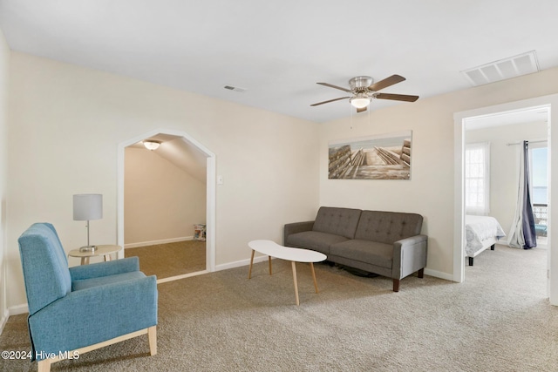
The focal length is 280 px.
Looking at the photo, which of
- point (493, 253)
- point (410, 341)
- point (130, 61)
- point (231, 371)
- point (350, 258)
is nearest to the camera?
point (231, 371)

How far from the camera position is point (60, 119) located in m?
2.90

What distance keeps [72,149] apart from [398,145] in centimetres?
424

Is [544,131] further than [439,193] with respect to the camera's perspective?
Yes

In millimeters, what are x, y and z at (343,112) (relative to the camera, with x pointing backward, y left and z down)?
(-4672, -1093, -1233)

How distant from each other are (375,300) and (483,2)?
9.20 feet

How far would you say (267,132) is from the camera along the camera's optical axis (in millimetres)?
4680

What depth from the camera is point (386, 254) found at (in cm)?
346

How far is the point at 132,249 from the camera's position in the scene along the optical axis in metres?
5.36

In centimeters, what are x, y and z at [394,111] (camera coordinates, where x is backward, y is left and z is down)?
(-429, -179, -116)

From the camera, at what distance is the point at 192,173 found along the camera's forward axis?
20.2 ft

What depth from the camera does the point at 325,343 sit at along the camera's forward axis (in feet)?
7.29

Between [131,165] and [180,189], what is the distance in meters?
1.12

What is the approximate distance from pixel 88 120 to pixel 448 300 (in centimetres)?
444

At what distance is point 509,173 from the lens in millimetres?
5965

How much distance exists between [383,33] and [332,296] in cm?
268

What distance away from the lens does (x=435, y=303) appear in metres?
3.00

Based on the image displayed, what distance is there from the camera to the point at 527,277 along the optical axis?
12.6ft

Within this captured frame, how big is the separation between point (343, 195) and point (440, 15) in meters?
3.33

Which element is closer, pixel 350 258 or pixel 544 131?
pixel 350 258

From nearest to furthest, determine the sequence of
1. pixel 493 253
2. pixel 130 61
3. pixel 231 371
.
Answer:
pixel 231 371
pixel 130 61
pixel 493 253

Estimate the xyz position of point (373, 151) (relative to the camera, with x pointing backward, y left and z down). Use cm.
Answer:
(-455, -155, -57)

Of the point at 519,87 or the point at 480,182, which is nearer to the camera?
the point at 519,87
